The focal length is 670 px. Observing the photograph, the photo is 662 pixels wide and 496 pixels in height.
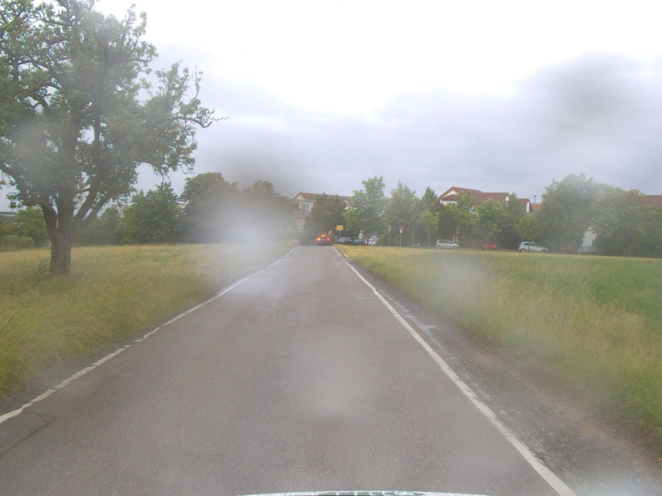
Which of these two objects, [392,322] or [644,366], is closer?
[644,366]

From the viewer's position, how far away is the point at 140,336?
34.7 feet

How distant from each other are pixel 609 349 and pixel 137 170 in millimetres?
17207

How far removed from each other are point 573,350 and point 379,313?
5944mm

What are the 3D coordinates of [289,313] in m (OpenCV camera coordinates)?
(-0.82, 1.23, 13.05)

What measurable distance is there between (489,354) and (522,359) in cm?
98

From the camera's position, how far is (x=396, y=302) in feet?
53.3

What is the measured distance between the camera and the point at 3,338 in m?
6.40

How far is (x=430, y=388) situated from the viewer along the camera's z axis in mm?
7013

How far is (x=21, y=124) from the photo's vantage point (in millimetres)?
17261

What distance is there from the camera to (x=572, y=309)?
10.8 meters

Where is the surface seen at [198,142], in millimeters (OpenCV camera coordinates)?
(-3901, -2961, 19674)

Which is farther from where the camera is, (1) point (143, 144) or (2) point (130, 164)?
(2) point (130, 164)

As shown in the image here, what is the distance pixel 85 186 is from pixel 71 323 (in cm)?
1092

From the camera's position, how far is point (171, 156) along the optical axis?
17.7 metres

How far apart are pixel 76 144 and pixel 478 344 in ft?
44.9

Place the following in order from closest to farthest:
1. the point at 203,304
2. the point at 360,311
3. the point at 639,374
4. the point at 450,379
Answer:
the point at 639,374 → the point at 450,379 → the point at 360,311 → the point at 203,304

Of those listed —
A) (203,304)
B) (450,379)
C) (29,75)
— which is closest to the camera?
(450,379)

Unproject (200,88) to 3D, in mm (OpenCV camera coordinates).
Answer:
(-3444, -4012, 17588)

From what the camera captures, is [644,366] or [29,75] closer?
[644,366]

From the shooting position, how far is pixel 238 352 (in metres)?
8.83

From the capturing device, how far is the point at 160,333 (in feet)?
35.0

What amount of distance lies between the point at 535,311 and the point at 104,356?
699 centimetres
